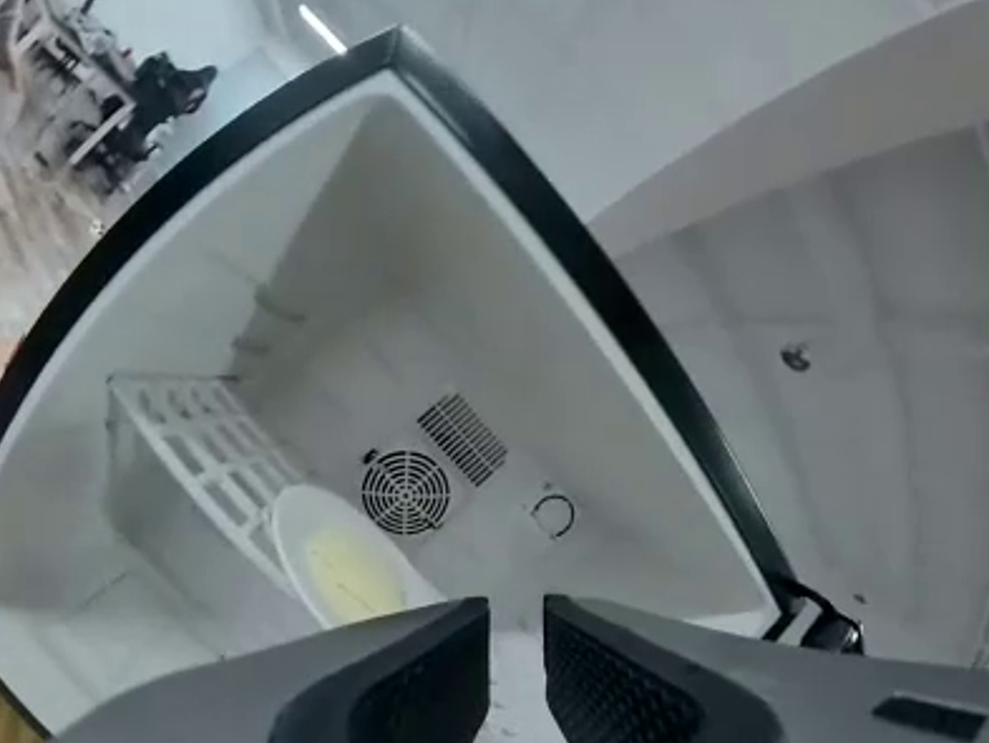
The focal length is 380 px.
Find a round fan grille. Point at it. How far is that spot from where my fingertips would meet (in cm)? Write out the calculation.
Where the fingertips would meet: pixel (539, 592), depth ≈ 11.0 cm
Round fan grille: pixel (403, 492), depth ≈ 33.5 cm
Forward = object depth - fingertip depth = 33.5 - 11.0 = 22.5 cm
Right of the fingertips ≈ -10.8 cm
Down from the fingertips ≈ 1.4 cm
Straight-line distance = sqrt(forward^2 + right^2 + down^2) = sqrt(22.5^2 + (-10.8)^2 + 1.4^2) = 25.0 cm
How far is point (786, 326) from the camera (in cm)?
254.9
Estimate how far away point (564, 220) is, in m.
0.150
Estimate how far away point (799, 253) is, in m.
2.066
